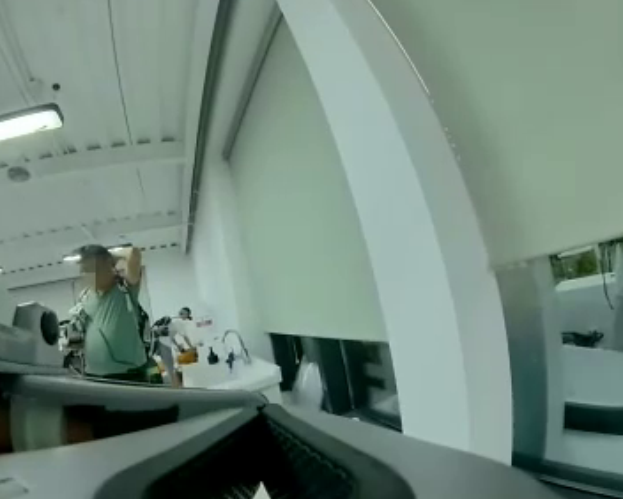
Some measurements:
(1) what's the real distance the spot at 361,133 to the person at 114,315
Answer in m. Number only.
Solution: 1.572
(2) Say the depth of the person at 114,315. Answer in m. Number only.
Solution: 1.273
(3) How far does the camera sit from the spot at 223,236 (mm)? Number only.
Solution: 2138
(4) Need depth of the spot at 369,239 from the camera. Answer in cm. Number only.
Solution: 69.3
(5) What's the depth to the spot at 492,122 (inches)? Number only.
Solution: 20.5
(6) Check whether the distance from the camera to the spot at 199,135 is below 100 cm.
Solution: No
